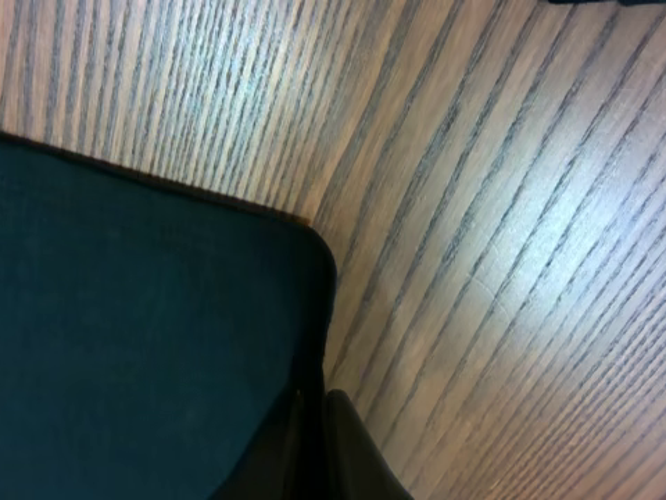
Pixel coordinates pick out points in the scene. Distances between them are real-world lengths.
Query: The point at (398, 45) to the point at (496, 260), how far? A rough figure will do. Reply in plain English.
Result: Roughly 7 cm.
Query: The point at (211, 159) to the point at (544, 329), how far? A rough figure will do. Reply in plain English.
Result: Roughly 12 cm.
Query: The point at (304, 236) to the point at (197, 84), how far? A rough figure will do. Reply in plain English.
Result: Roughly 6 cm.
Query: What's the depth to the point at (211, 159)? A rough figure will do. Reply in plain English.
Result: Roughly 14 cm from the viewpoint.
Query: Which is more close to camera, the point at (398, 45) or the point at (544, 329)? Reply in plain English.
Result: The point at (398, 45) is nearer the lens.
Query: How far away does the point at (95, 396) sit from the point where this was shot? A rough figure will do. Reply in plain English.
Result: Roughly 18 cm.
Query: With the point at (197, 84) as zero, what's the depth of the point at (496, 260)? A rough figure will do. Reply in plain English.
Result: 2 cm behind.
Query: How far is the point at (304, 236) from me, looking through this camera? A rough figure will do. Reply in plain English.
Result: Looks like 14 cm.
